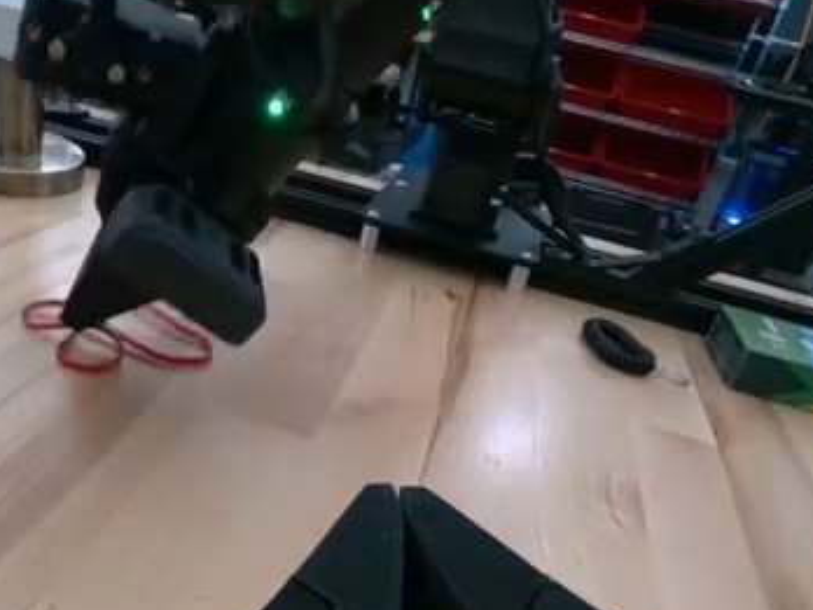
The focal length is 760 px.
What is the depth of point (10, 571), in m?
0.220
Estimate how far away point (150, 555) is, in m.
0.236
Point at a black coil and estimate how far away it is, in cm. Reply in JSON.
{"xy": [613, 342], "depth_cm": 45.0}
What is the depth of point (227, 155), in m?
0.277
